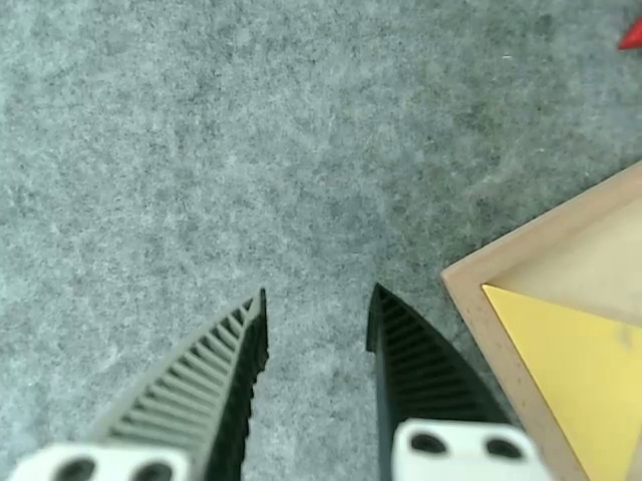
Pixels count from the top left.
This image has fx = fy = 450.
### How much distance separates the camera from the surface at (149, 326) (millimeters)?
175mm, roughly.

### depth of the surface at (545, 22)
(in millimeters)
It's roughly 168mm from the lens.

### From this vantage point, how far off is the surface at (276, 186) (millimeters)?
Its depth is about 172mm.

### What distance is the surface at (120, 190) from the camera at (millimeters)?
Its depth is about 173mm.

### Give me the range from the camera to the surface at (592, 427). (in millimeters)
Depth: 164mm.

